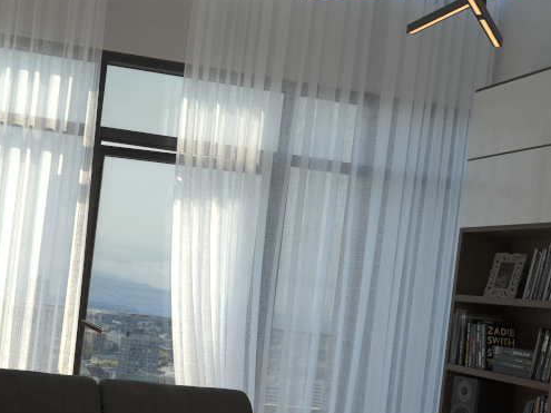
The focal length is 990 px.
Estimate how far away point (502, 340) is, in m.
5.28
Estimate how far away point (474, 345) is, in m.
5.51
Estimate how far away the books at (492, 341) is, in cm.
538.2
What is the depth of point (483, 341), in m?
5.46
